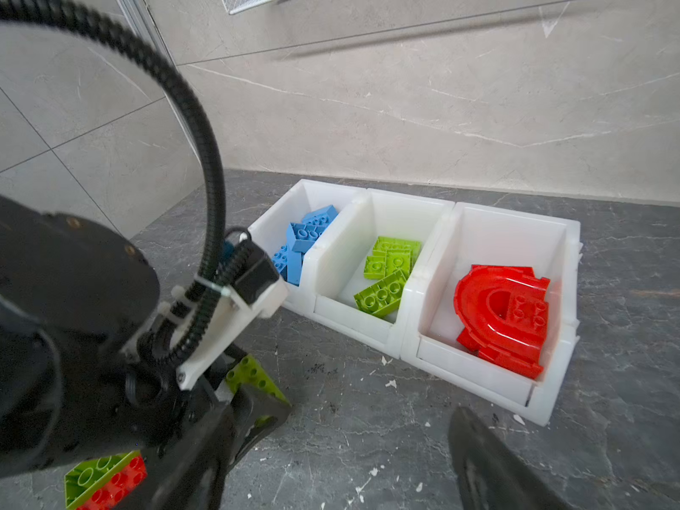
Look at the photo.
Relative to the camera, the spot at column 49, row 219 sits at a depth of 11.2 centimetres.
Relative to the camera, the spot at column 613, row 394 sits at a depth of 24.7 centimetres.
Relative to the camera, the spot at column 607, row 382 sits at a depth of 25.4 centimetres.
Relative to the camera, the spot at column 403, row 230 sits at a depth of 40.2 centimetres.
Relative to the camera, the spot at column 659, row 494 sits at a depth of 20.1 centimetres.
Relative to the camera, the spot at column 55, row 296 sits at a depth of 9.6 centimetres.
